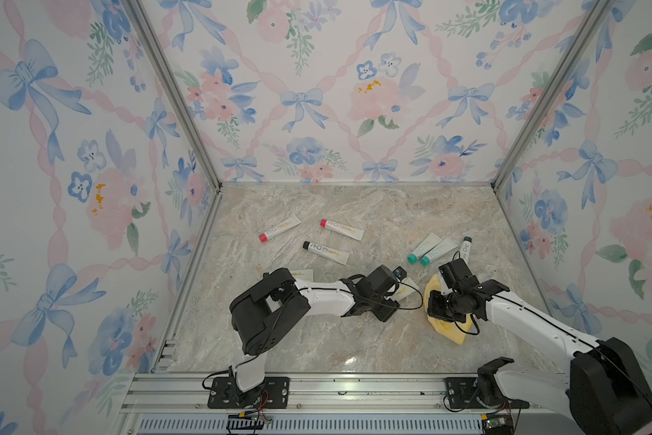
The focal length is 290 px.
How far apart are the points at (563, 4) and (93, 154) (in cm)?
120.1
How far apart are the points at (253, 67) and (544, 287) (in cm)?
118.3
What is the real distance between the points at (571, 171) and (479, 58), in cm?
43.6
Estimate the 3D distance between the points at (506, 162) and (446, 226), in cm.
36.9
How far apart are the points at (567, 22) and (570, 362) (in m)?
0.88
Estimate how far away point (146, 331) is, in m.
0.82
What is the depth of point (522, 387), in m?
0.58
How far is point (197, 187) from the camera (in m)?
1.14
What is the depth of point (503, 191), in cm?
123.9
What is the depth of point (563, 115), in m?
0.91
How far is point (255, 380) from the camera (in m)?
0.62
